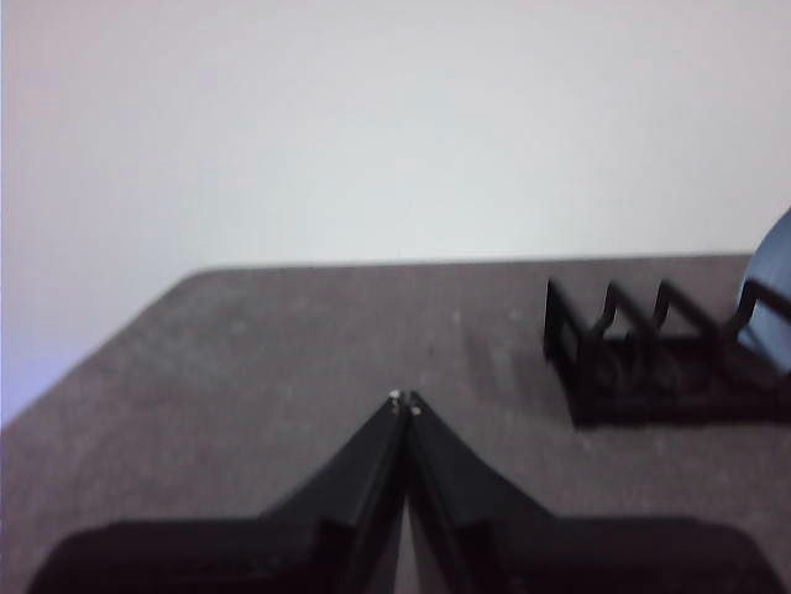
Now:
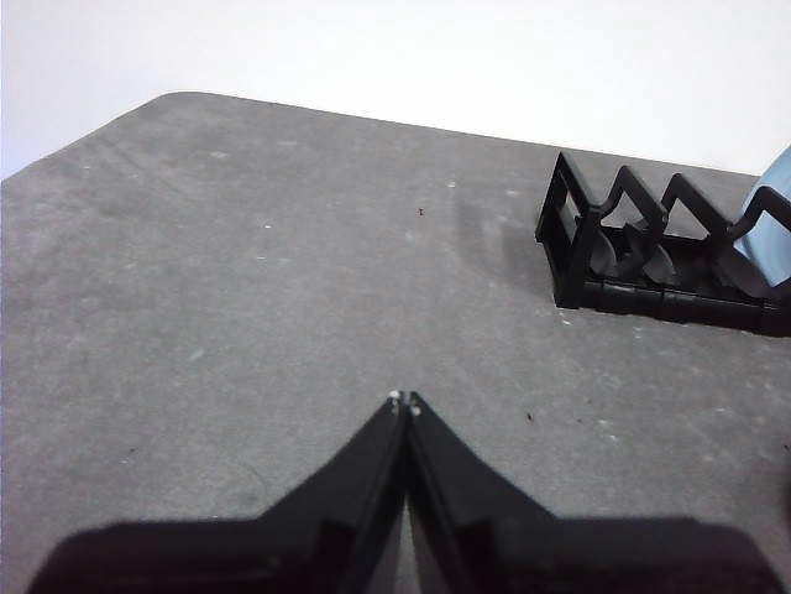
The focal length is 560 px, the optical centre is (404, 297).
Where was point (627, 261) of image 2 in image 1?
[633, 374]
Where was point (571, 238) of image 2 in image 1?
[574, 359]
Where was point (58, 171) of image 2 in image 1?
[96, 371]
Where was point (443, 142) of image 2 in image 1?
[443, 275]
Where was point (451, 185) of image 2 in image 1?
[457, 317]
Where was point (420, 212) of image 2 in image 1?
[430, 351]
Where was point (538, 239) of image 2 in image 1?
[547, 359]
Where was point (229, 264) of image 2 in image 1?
[256, 438]
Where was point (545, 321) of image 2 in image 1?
[566, 447]
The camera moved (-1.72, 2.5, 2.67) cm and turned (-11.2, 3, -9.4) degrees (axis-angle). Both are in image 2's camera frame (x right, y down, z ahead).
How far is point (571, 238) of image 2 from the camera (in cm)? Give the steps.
Match in image 1: (574, 359)
Lens distortion: small
With the camera's turn undone = (574, 359) rotated by (11.2, -3, 9.4) degrees = (538, 274)
Shift in y = 274 - 238 = 36 px
Pixels from centre = 274 - 297 = -23 px
Depth = (focal length * move down - pixels from centre * move ahead) / shift = (560 * 2.5 - (-23) * 2.67) / 36 = (1400 - (-61.41)) / 36 = 1461.41 / 36 = 40.6 cm
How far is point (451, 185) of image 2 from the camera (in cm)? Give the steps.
Match in image 1: (457, 317)
Lens distortion: small
With the camera's turn undone = (457, 317) rotated by (11.2, -3, 9.4) degrees = (433, 213)
Shift in y = 213 - 185 = 28 px
Pixels from centre = 213 - 297 = -84 px
Depth = (focal length * move down - pixels from centre * move ahead) / shift = (560 * 2.5 - (-84) * 2.67) / 28 = (1400 - (-224.28)) / 28 = 1624.28 / 28 = 58.0 cm
